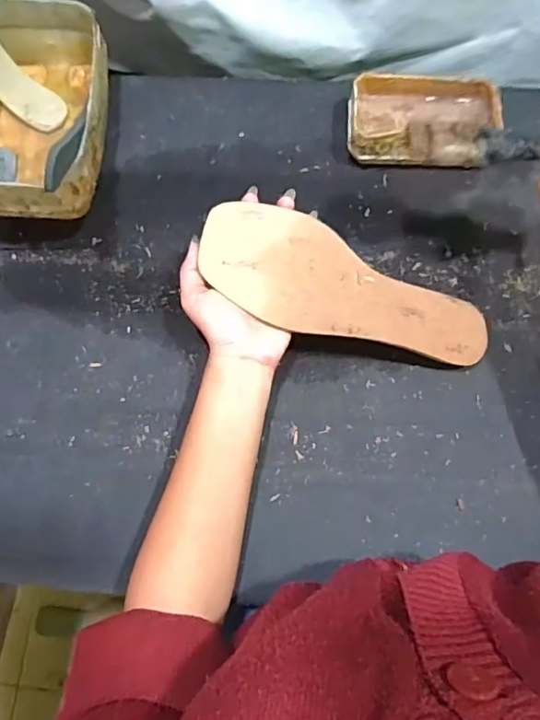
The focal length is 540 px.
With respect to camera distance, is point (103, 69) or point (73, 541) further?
point (103, 69)

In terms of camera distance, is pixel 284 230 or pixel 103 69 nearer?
pixel 284 230

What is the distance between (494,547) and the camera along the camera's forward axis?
40.4 cm

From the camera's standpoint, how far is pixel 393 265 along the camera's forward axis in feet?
1.629

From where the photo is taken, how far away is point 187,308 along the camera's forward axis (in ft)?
1.298

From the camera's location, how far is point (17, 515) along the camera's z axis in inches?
16.53

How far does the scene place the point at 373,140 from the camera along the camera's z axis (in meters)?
0.452

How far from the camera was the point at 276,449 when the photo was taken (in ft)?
1.407

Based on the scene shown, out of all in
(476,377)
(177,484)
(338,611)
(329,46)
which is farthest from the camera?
(329,46)

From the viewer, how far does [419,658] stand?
237mm

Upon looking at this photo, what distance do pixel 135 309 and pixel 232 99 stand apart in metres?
0.224

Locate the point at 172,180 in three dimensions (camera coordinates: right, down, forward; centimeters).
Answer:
(-9.0, -16.6, 49.6)

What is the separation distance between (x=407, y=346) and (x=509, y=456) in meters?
0.123

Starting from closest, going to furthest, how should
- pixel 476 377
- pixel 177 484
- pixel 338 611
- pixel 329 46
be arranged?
pixel 338 611 < pixel 177 484 < pixel 476 377 < pixel 329 46

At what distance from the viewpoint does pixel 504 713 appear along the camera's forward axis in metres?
0.206

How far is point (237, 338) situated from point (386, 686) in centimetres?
23.2

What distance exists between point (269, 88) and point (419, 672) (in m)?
0.488

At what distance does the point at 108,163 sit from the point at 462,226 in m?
0.330

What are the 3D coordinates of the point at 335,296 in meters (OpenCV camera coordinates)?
(0.049, -0.048, 0.399)

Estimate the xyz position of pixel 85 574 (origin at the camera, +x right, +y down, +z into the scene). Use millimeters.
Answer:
(-139, 162, 403)

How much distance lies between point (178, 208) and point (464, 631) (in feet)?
1.346

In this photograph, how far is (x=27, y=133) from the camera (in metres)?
0.497
